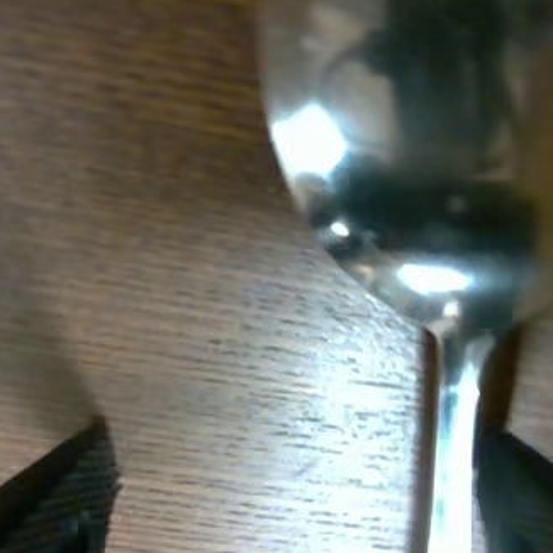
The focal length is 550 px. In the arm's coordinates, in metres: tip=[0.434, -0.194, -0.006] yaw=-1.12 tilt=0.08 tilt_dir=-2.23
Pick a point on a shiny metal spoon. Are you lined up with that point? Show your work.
Shiny metal spoon: pixel (465, 138)
Spot straight below the gripper: (288, 448)
Error right in the picture ≈ 0.020 m
Error up in the picture ≈ 0.058 m
Picture right, in the arm's axes = (cos(yaw), sin(yaw)) = (cos(-1.12), sin(-1.12)) = (0.436, -0.900)
Picture up, in the arm's axes = (-sin(yaw), cos(yaw)) = (0.900, 0.436)
Move = error right × picture right + error up × picture up = 0.020 × (0.436, -0.900) + 0.058 × (0.900, 0.436) = (0.061, 0.007) m
Target = tip + move = (0.434, -0.194) + (0.061, 0.007) = (0.495, -0.187) m
Distance to move = √(0.061² + 0.007²) = 0.061 m
Lined up (within 0.02 m)? 0.061 ≥ 0.02, so no
